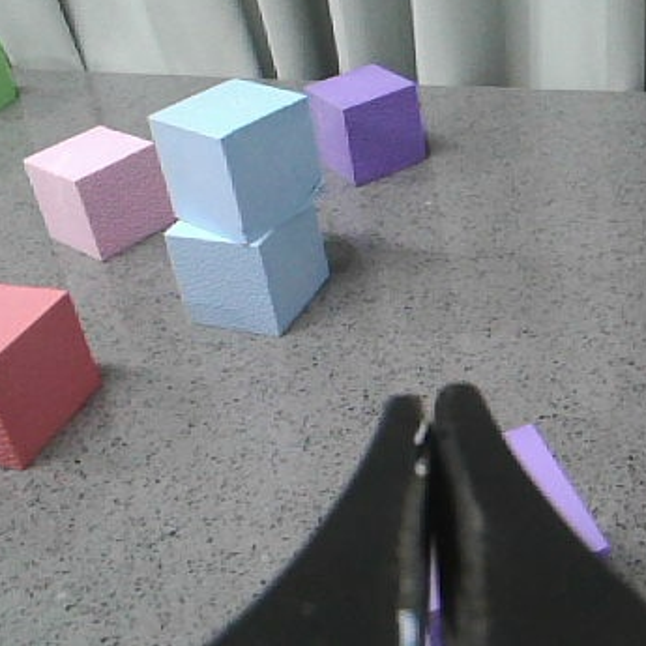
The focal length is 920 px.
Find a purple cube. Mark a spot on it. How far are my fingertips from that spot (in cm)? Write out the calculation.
Where the fingertips would meet: at (448, 461), depth ≈ 11.7 cm
Purple cube: at (369, 132), depth ≈ 63.6 cm
Ahead = object depth - fingertip depth = 63.6 - 11.7 = 51.9 cm
Right of the fingertips ≈ -4.1 cm
Down from the fingertips ≈ -8.5 cm
Straight-line distance = √(ahead² + right² + down²) = √(51.9² + (-4.1)² + (-8.5)²) = 52.8 cm
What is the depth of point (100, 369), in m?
0.496
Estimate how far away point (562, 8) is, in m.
0.739
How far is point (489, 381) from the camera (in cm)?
45.3
